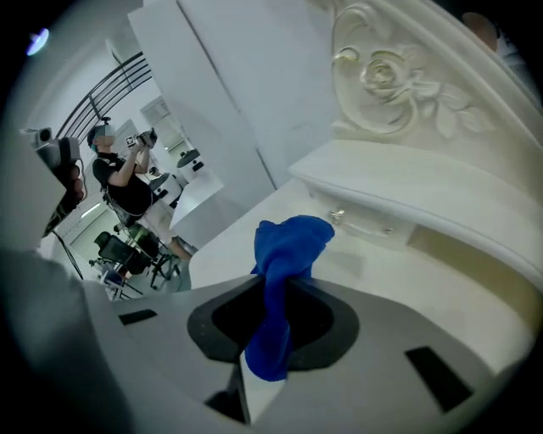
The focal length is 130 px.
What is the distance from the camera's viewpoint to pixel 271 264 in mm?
99

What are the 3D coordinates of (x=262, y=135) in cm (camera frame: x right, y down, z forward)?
(-4.8, -34.6, 50.5)

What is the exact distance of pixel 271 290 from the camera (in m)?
0.092

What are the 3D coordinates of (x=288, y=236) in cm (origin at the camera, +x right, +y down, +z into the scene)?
(1.2, 1.8, 10.3)

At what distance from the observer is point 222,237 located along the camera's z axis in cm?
30.5

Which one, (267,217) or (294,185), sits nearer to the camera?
(267,217)

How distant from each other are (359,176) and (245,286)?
6.08 inches

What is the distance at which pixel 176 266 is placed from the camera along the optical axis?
1631 millimetres

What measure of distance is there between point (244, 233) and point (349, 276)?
0.722ft

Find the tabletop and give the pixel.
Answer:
(408, 279)

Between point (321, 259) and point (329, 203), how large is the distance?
0.268 feet

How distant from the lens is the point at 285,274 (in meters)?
0.094

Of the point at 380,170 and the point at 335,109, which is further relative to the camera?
the point at 335,109

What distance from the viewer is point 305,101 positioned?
24.1 cm

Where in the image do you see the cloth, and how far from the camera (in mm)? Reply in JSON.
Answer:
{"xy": [293, 242], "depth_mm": 100}

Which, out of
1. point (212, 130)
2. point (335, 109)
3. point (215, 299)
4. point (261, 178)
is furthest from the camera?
point (261, 178)

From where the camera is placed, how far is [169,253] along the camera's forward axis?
190.7 cm

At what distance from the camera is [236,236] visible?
287mm

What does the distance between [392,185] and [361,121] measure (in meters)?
0.129

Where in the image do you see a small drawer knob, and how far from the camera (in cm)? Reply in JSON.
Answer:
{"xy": [338, 219], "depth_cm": 16.1}
